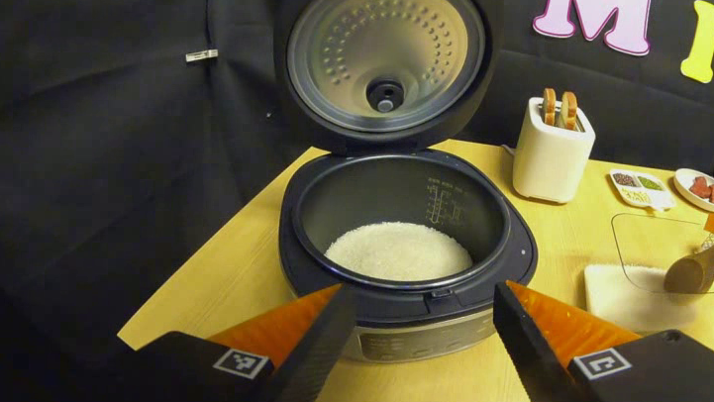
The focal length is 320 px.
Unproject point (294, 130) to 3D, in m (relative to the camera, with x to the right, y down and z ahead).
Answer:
(-0.073, -0.088, 0.348)

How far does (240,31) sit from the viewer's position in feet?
2.458

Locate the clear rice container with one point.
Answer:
(663, 259)

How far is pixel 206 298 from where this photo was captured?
0.378 metres

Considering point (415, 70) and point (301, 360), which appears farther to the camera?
point (415, 70)

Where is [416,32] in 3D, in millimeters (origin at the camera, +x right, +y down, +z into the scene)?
(53, -189, 267)

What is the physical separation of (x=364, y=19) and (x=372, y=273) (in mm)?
291

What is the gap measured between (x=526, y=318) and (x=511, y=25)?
30.13 inches

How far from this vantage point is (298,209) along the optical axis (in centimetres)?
29.4

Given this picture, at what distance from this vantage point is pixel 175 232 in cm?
84.0

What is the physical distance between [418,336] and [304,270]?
0.103 meters

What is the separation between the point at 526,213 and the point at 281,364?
53.2 cm

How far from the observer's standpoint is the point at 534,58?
0.607 m

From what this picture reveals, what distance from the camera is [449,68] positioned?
30.6 centimetres

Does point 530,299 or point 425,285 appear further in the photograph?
point 425,285

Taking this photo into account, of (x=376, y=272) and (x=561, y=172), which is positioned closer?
(x=376, y=272)

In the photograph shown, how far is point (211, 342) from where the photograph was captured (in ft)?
0.310

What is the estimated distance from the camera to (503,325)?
12.2 centimetres
